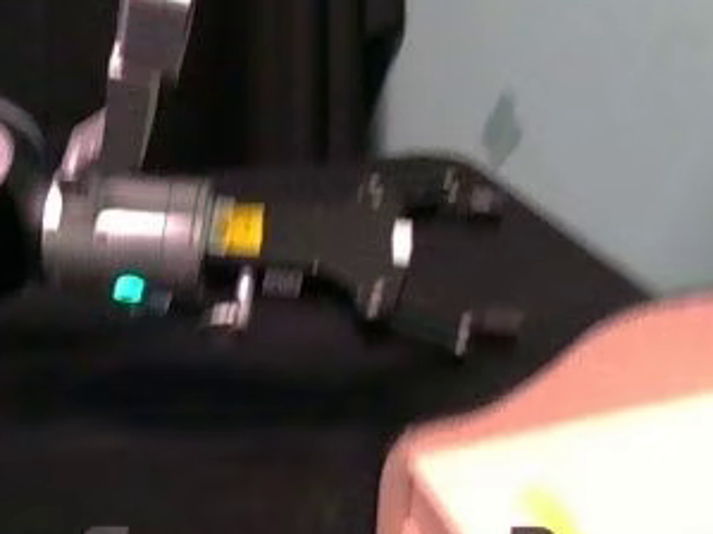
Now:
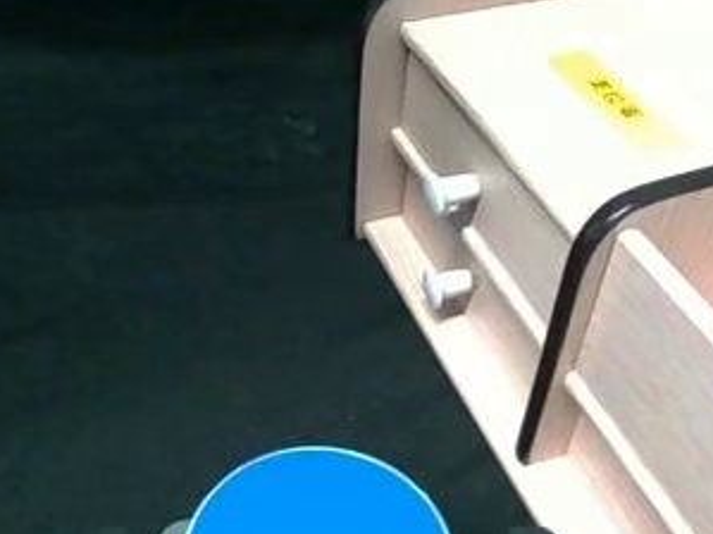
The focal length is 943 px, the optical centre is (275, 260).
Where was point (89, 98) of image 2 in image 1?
[157, 473]
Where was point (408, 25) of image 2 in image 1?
[413, 459]
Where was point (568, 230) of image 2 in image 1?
out of view
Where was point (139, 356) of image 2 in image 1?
out of view
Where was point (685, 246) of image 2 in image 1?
out of view
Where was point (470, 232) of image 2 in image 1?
out of view
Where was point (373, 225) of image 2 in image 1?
out of view
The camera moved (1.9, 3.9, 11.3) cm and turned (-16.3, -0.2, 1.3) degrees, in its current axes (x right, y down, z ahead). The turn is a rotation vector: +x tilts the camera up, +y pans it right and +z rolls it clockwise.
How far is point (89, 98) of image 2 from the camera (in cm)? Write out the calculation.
Match in image 1: (157, 473)
Lens distortion: small
Corrected for the turn = (157, 473) rotated by (16.3, 0.2, -1.3) degrees = (165, 204)
Parallax in y = 204 − 98 = 106 px
Pixels from centre = 204 − 260 = -56 px
Depth = (focal length × move down − pixels from centre × move ahead) / parallax = (943 × 3.9 − (-56) × 11.3) / 106 = (3677.7 − (-632.8)) / 106 = 4310.5 / 106 = 40.7 cm
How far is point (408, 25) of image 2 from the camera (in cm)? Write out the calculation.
Match in image 1: (413, 459)
Lens distortion: small
Corrected for the turn = (413, 459) rotated by (16.3, 0.2, -1.3) degrees = (415, 185)
Parallax in y = 185 − 25 = 160 px
Pixels from centre = 185 − 260 = -75 px
Depth = (focal length × move down − pixels from centre × move ahead) / parallax = (943 × 3.9 − (-75) × 11.3) / 160 = (3677.7 − (-847.5)) / 160 = 4525.2 / 160 = 28.3 cm
